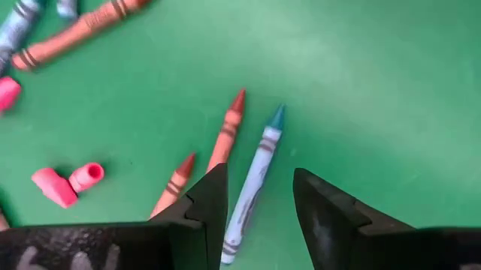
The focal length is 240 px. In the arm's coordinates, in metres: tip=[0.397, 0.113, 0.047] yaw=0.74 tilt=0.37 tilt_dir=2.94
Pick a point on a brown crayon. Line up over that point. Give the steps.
Brown crayon: at (228, 131)
Going straight down, the gripper lands at: (271, 169)
Error right in the picture ≈ -0.021 m
Error up in the picture ≈ 0.020 m
Picture right, in the arm's axes = (cos(yaw), sin(yaw)) = (cos(0.74), sin(0.74)) = (0.738, 0.674)
Picture up, in the arm's axes = (-sin(yaw), cos(yaw)) = (-0.674, 0.738)
Move = error right * picture right + error up * picture up = -0.021 * (0.738, 0.674) + 0.020 * (-0.674, 0.738) = (-0.029, 0.001) m
Goal = tip + move = (0.397, 0.113) + (-0.029, 0.001) = (0.368, 0.114) m
Distance to move = sqrt((-0.029)^2 + 0.001^2) = 0.029 m
Lined up already (within 0.02 m)? 0.029 >= 0.02, so no
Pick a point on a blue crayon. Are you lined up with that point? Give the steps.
Blue crayon: at (252, 180)
Going straight down, the gripper lands at: (271, 169)
Error right in the picture ≈ -0.010 m
Error up in the picture ≈ -0.006 m
Picture right, in the arm's axes = (cos(yaw), sin(yaw)) = (cos(0.74), sin(0.74)) = (0.738, 0.674)
Picture up, in the arm's axes = (-sin(yaw), cos(yaw)) = (-0.674, 0.738)
Move = error right * picture right + error up * picture up = -0.010 * (0.738, 0.674) + (-0.006) * (-0.674, 0.738) = (-0.003, -0.011) m
Goal = tip + move = (0.397, 0.113) + (-0.003, -0.011) = (0.394, 0.102) m
Distance to move = sqrt((-0.003)^2 + (-0.011)^2) = 0.011 m
Lined up (within 0.02 m)? 0.011 < 0.02, so yes
